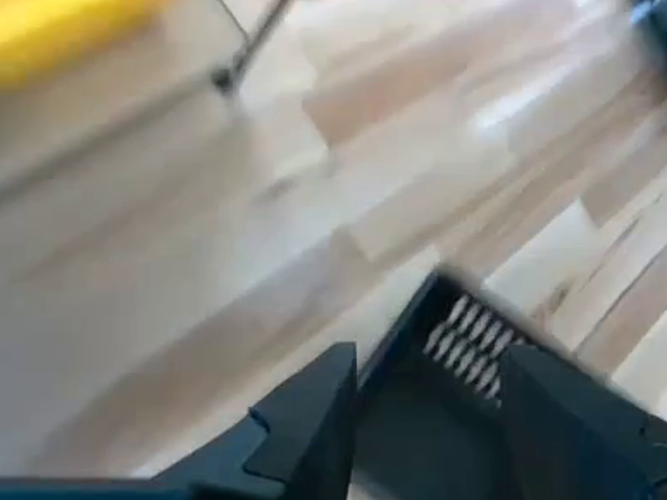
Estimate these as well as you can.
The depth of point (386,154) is 14.6 inches.
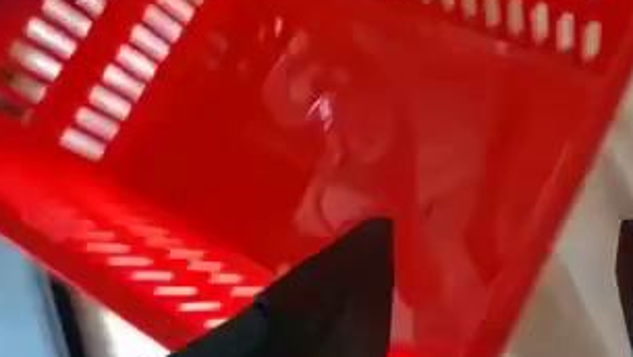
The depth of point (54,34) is 8.9 inches.
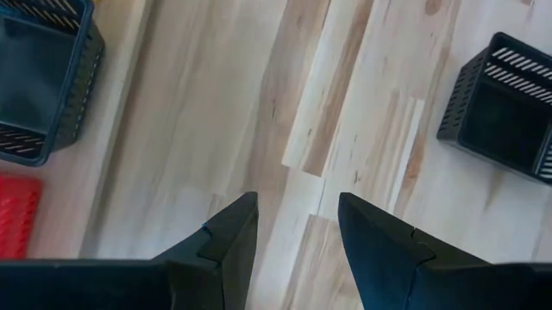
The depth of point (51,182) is 8.7 inches.
